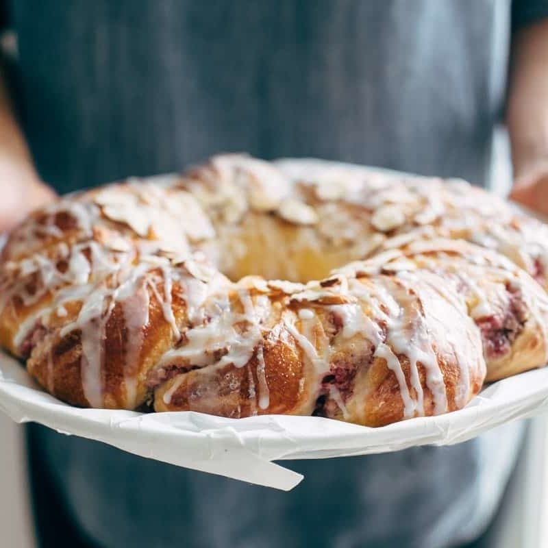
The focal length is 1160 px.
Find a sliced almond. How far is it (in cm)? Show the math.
Location: (297, 212)
Opposite edges: (279, 205), (317, 219)
Apparent size = √((317 − 279)² + (219 − 205)²) = 40 px
Actual size ≈ 2.0 cm
Distance from the camera = focal length × actual size / apparent size = 1160 × 2.0 / 40 = 58.0 cm
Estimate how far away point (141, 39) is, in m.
0.679
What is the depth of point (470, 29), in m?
0.701
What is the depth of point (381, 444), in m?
0.432
